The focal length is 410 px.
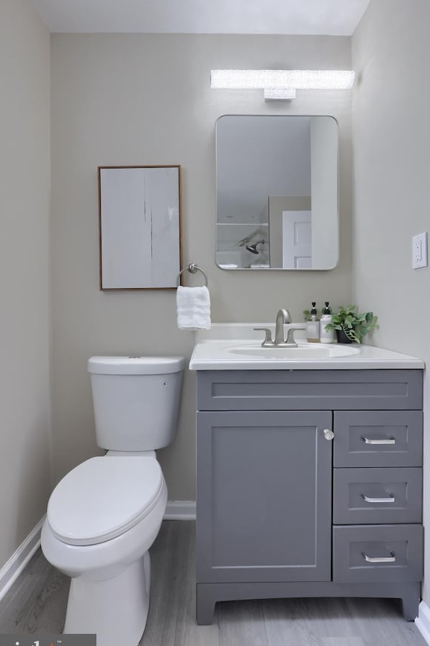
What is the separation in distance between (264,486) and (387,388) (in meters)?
0.48

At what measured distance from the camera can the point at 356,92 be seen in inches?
71.6

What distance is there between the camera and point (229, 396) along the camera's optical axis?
1.27 metres

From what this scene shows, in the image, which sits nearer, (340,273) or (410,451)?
(410,451)

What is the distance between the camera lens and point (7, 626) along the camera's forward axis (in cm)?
128

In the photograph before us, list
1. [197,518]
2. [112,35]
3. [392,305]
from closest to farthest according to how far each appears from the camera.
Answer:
[197,518] → [392,305] → [112,35]

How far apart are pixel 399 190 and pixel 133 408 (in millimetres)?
1287

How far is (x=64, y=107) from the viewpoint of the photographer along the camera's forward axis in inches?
73.2

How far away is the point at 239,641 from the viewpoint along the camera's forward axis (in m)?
1.24

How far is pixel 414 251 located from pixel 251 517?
0.97 meters

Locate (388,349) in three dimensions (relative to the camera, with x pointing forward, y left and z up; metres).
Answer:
(1.52, -0.64, -0.10)

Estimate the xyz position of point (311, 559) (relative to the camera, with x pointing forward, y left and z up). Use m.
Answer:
(1.29, -0.30, -0.73)

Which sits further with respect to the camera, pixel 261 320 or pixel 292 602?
pixel 261 320

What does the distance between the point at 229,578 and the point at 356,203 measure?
1.54 m

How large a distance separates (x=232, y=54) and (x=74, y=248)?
1137mm

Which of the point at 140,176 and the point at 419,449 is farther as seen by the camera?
the point at 140,176

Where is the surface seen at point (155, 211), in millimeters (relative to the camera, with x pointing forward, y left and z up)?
(1866, 269, 506)

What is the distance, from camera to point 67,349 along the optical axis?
6.24 ft

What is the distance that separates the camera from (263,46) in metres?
1.85

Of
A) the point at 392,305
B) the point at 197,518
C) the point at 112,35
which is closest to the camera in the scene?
the point at 197,518

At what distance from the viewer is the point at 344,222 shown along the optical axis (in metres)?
1.90

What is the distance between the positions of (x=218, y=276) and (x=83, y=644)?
4.46 ft

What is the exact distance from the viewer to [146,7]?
170cm
